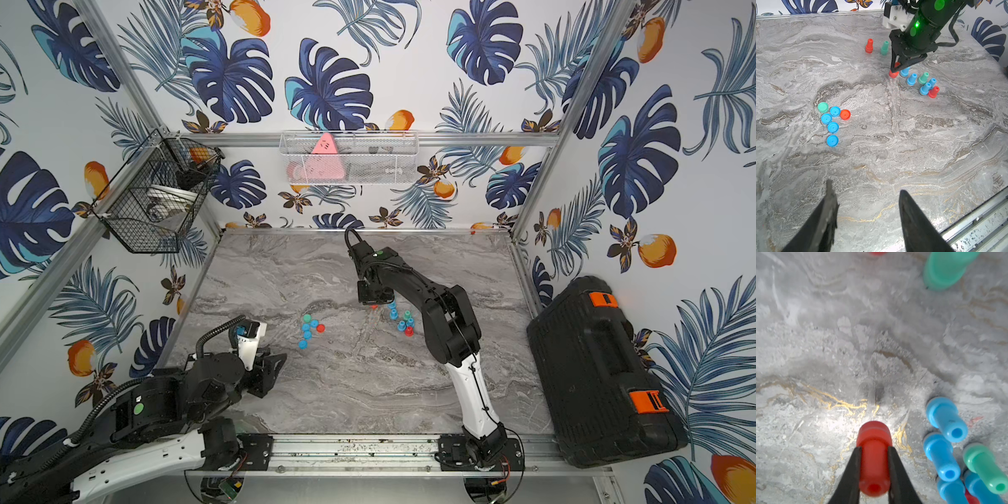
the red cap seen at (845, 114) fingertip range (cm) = 27.6
